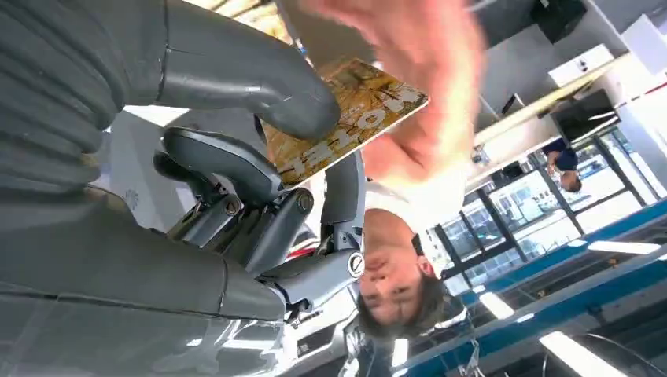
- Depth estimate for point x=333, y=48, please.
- 0.310 m.
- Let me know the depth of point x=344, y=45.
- 0.308 m.
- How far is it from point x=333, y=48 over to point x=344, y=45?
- 0.010 m.
